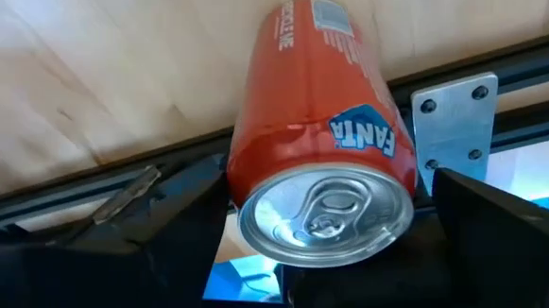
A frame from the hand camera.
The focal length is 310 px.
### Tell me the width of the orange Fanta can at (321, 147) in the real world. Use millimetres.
57 mm.

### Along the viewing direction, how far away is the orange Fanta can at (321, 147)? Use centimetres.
8.3 cm.

